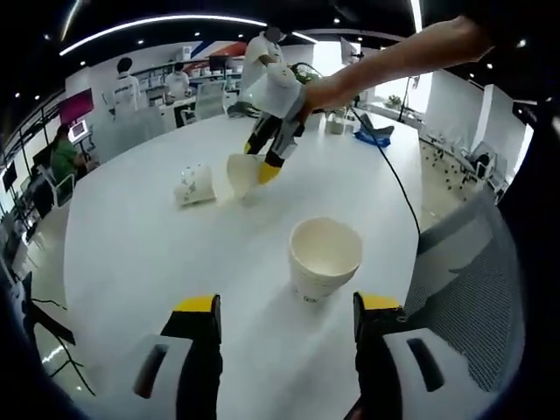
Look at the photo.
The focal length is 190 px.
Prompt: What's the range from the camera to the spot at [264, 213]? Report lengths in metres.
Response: I'd say 0.363 metres.

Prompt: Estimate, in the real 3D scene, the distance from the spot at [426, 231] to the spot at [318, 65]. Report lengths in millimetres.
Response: I get 5785 millimetres.

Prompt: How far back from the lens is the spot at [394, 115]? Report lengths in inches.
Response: 103.8 inches.

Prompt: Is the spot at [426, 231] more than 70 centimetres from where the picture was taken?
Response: no

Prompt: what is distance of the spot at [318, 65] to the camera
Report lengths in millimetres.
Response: About 4149 millimetres from the camera.

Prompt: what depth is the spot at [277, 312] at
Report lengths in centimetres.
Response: Its depth is about 21.9 centimetres.

